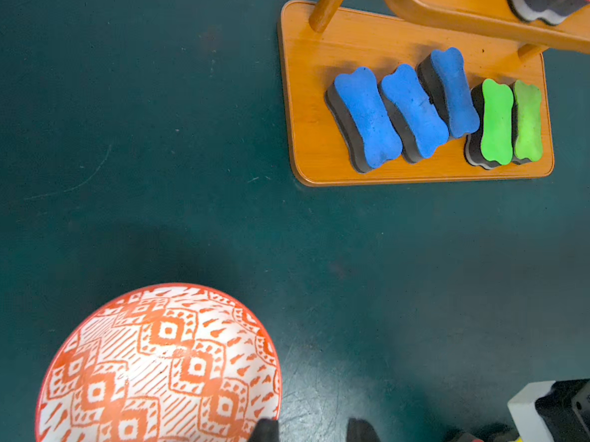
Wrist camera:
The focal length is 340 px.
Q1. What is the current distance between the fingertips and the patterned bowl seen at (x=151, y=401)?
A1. 15.4 cm.

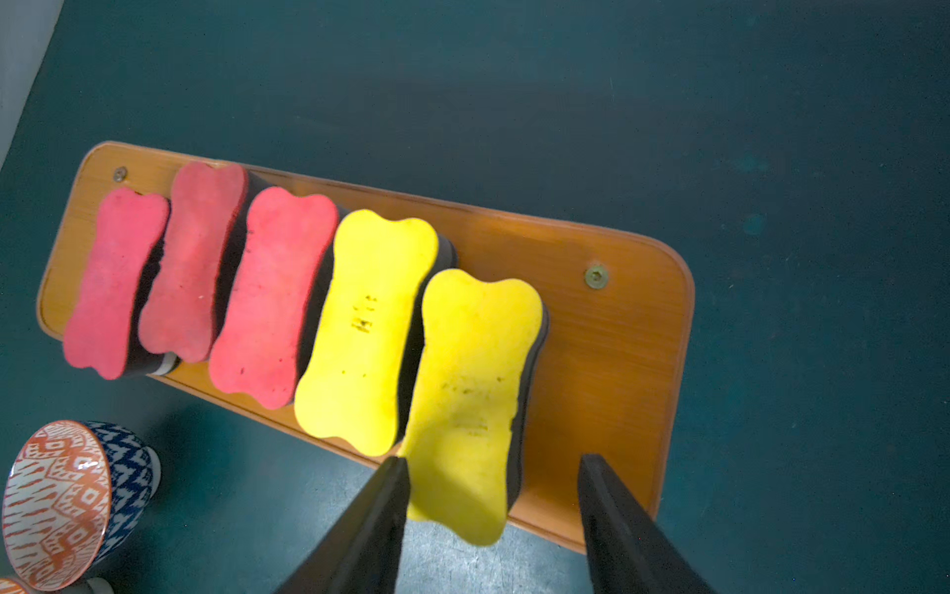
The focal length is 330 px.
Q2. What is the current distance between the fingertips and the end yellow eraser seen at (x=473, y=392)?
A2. 2.5 cm.

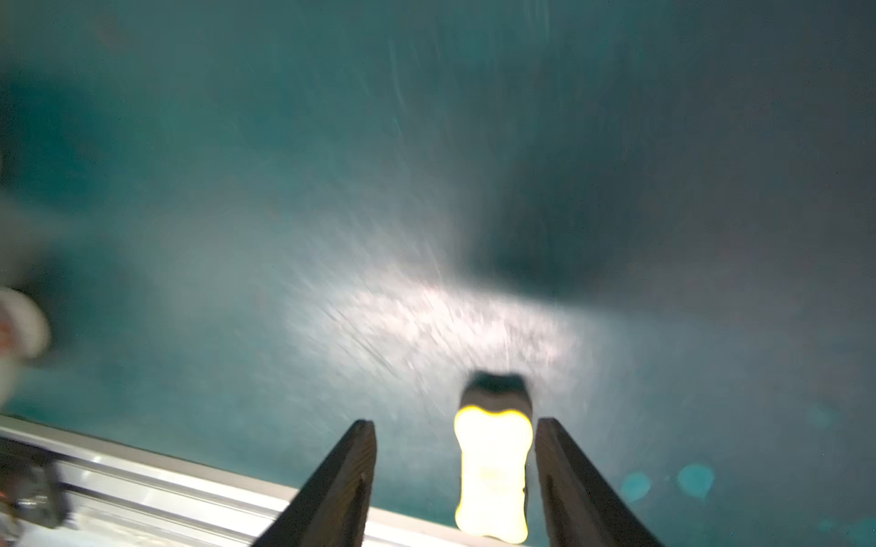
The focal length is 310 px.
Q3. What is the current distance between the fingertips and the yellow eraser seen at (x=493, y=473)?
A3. 7.6 cm.

